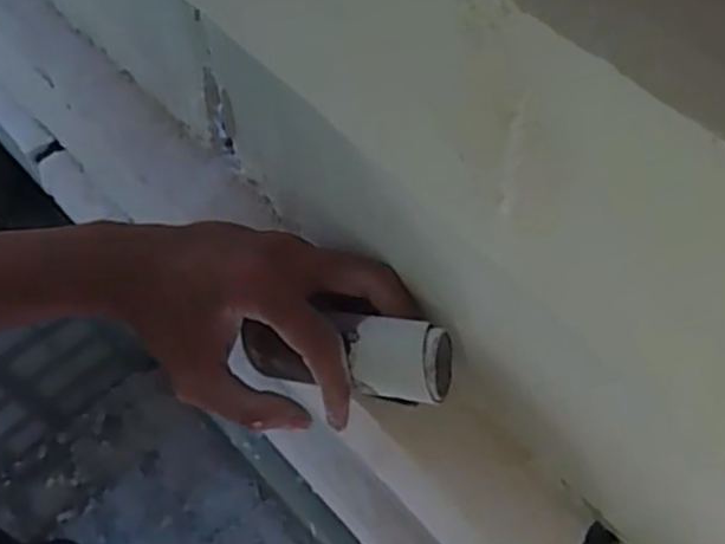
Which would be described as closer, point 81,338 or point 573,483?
point 573,483

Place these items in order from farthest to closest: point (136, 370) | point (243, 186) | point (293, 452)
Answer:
1. point (136, 370)
2. point (293, 452)
3. point (243, 186)

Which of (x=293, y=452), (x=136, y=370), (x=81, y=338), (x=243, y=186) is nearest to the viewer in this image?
(x=243, y=186)

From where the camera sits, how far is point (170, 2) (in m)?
0.351

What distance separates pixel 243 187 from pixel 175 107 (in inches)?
2.38

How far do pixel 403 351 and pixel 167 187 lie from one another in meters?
0.190

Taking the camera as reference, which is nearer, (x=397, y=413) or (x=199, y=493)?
(x=397, y=413)

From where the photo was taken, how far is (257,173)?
1.339ft

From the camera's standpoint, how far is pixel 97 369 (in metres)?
1.413

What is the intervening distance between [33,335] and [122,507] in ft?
1.225

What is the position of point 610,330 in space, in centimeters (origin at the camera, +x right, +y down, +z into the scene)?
(5.7, 1.3, 16.6)

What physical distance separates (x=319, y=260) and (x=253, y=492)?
1.134 metres

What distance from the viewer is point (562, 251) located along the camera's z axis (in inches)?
6.16

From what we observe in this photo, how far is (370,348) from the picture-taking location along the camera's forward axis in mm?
341

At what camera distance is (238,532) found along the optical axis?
1.387 meters

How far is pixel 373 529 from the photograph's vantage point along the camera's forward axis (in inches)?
25.42

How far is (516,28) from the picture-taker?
0.416ft

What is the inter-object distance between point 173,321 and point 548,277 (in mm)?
227

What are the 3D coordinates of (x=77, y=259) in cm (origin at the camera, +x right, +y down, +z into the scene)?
(-13.5, -0.7, 37.4)

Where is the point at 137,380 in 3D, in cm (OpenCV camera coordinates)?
(-42.2, 20.2, 149.4)

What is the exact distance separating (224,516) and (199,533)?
49 millimetres

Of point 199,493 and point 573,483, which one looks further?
point 199,493

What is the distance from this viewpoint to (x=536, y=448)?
36.2 centimetres
